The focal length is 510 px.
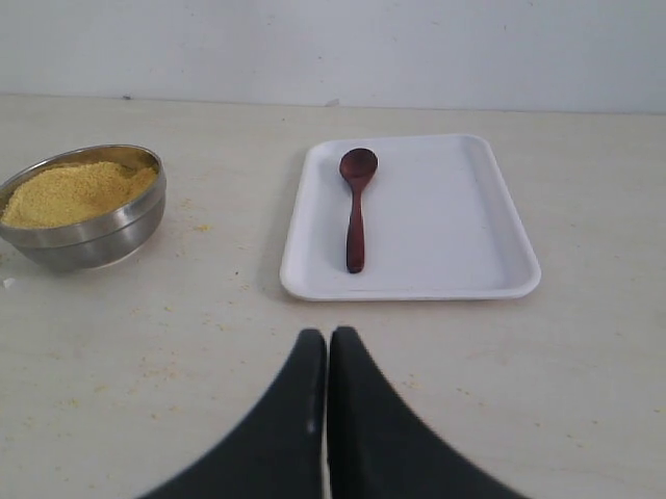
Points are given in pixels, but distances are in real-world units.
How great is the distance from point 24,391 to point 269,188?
10.93 inches

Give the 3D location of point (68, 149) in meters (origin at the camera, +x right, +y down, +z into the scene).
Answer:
(-0.330, -0.098, 0.651)

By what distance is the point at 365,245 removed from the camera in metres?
0.440

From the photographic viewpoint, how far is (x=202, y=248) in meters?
0.455

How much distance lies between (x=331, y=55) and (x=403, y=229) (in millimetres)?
299

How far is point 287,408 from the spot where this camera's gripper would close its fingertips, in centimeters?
3.9

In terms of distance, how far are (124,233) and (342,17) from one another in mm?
374

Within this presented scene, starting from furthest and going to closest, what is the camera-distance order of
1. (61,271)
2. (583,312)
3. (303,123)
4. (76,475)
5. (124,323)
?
(303,123) > (61,271) > (124,323) > (583,312) > (76,475)

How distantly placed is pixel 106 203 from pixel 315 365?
417 millimetres

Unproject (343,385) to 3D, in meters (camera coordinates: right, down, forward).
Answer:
(0.002, 0.028, 0.090)

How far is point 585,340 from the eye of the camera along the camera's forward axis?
0.340m

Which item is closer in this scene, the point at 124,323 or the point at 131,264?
the point at 124,323

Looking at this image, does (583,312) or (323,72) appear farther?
(323,72)

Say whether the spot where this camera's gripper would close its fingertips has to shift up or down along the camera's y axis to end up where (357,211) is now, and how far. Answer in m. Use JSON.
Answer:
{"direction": "up", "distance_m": 0.046}

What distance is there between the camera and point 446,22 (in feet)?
1.940

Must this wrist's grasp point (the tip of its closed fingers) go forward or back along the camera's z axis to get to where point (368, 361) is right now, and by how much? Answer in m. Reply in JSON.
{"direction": "back", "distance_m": 0.021}

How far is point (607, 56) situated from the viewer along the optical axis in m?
0.572

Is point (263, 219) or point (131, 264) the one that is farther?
point (263, 219)

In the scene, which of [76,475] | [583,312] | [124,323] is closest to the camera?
[76,475]

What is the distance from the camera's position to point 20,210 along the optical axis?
430 mm

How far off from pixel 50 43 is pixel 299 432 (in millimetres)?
832

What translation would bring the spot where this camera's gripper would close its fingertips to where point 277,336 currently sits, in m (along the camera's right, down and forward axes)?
(-0.037, 0.046, 0.244)

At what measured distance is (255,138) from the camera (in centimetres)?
63.5

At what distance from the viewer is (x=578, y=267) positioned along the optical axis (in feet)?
1.303

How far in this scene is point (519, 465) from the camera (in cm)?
27.6

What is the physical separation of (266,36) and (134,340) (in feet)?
1.428

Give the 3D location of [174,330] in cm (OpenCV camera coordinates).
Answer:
(-11.5, 7.5, 37.7)
